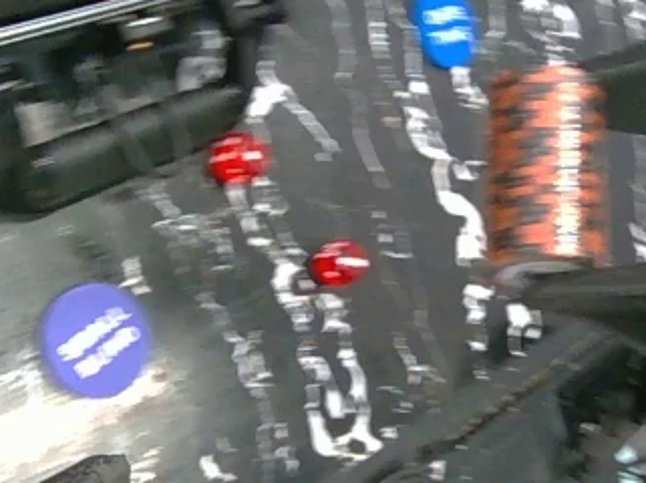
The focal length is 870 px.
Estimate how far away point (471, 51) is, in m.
0.533
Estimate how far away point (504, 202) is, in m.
0.270
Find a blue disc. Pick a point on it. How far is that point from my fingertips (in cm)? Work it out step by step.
Where the fingertips would meet: pixel (379, 468), depth ≈ 14.9 cm
Blue disc: pixel (97, 345), depth ≈ 35.8 cm
Forward = object depth − fingertip depth = 35.8 − 14.9 = 20.9 cm
Right of the fingertips ≈ -11.9 cm
Down from the fingertips ≈ -2.6 cm
Straight-line distance = √(forward² + right² + down²) = √(20.9² + (-11.9)² + (-2.6)²) = 24.2 cm
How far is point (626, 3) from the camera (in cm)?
66.2
